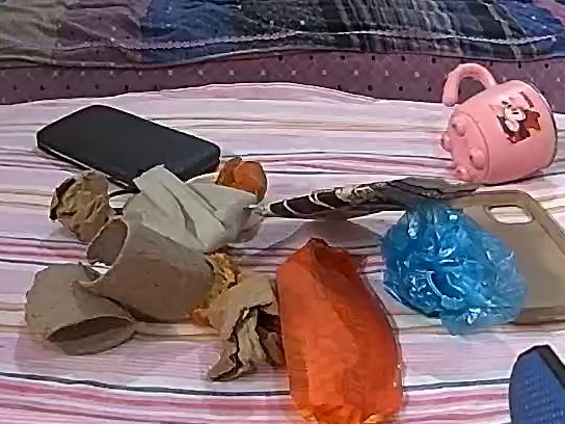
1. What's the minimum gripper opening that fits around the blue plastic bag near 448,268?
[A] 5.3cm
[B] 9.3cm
[A] 5.3cm
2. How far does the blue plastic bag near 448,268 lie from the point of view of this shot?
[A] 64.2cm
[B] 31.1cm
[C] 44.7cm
[B] 31.1cm
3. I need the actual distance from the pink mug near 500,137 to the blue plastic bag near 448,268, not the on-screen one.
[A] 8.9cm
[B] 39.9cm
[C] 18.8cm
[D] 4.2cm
[C] 18.8cm
